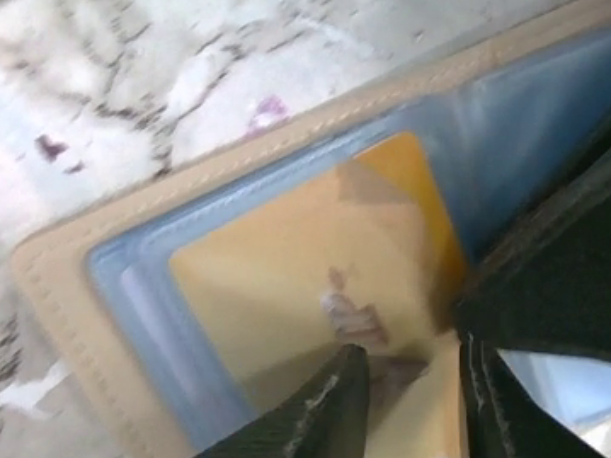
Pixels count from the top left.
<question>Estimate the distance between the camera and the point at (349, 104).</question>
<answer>151 millimeters.</answer>
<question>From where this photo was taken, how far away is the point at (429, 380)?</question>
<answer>168 millimeters.</answer>
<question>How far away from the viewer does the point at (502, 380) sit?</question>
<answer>114 millimeters.</answer>
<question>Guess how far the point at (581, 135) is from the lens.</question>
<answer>164 millimeters.</answer>
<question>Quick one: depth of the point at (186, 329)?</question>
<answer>153 millimeters.</answer>
